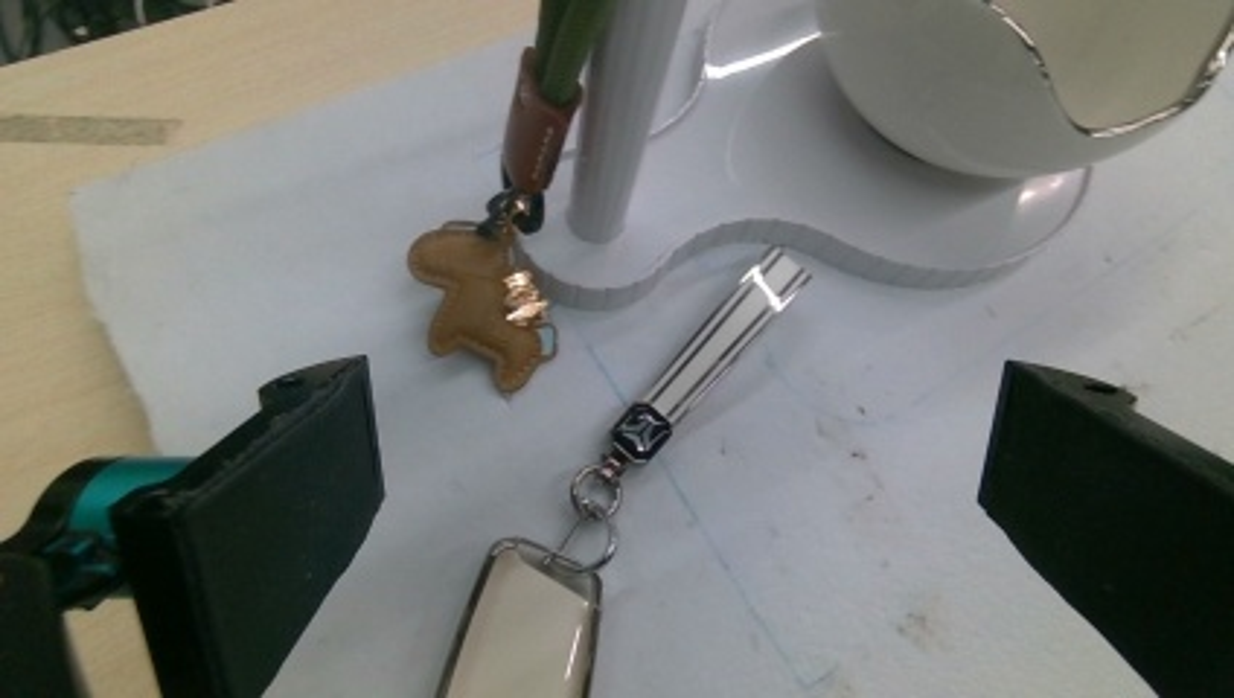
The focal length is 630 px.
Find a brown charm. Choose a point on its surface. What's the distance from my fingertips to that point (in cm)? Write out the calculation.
Where the fingertips would meet: pixel (671, 390), depth ~ 11.4 cm
Brown charm: pixel (490, 321), depth ~ 20.4 cm
Ahead = object depth - fingertip depth = 20.4 - 11.4 = 9.0 cm
Right of the fingertips ~ -5.1 cm
Down from the fingertips ~ -1.6 cm
Straight-line distance = sqrt(ahead**2 + right**2 + down**2) = sqrt(9.0**2 + (-5.1)**2 + (-1.6)**2) = 10.5 cm
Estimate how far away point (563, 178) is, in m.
0.224
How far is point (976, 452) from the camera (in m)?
0.222
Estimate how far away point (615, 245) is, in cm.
21.6
